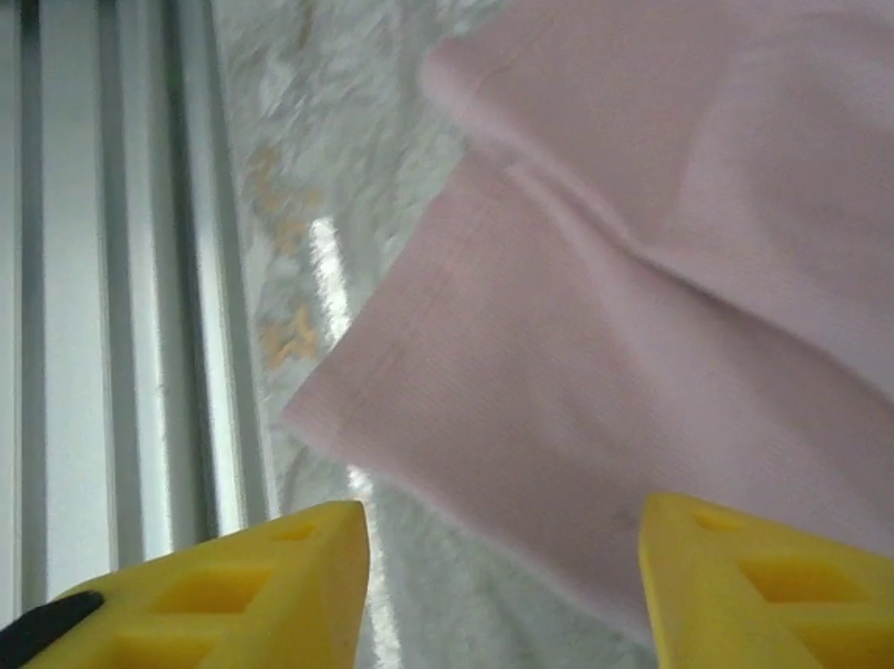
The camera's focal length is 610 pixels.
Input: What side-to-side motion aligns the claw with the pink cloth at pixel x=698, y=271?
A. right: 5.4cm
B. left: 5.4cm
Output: A
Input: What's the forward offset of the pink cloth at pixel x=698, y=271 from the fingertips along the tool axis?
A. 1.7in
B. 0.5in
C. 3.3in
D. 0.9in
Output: C
